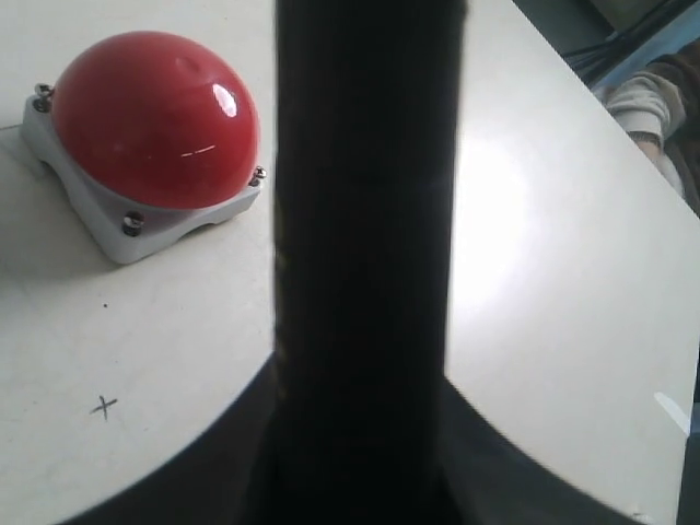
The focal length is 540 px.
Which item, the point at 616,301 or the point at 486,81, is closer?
the point at 616,301

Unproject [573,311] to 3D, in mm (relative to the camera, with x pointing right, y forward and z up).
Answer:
(186, 447, -60)

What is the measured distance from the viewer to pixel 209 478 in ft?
0.220

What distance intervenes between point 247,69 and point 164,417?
23.3cm

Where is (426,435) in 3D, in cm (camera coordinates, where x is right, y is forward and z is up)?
(1.1, 7.8, -2.8)

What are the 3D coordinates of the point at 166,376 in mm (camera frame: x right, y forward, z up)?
(-79, 236, -61)

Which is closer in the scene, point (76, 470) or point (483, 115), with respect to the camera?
point (76, 470)

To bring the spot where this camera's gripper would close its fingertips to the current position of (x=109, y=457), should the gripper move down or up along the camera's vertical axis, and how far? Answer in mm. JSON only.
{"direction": "down", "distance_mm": 53}

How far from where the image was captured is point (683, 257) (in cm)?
63.6

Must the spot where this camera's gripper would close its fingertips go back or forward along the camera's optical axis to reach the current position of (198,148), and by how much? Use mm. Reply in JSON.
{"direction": "forward", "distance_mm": 107}

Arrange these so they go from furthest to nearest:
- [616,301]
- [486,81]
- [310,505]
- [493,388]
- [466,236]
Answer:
[486,81] → [616,301] → [466,236] → [493,388] → [310,505]

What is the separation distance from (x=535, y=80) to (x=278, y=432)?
2.128 feet

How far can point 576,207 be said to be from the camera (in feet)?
1.785

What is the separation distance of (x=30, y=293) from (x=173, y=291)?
5.8 centimetres

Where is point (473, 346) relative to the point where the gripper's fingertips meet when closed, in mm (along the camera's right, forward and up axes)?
(81, 238, -40)

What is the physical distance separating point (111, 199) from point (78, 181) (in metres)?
0.017

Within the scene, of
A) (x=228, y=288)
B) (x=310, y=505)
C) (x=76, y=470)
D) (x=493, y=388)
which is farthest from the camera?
(x=493, y=388)

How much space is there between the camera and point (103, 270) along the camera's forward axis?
0.243m

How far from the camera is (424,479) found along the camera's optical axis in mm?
68

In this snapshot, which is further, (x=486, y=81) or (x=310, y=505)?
(x=486, y=81)

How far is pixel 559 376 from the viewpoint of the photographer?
1.293 ft

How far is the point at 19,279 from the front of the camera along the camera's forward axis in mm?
222

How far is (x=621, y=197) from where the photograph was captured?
62.0cm

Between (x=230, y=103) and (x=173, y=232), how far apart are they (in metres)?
0.065

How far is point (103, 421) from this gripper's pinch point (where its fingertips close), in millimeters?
142

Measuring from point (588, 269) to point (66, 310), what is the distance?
0.431m

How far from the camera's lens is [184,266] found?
0.267m
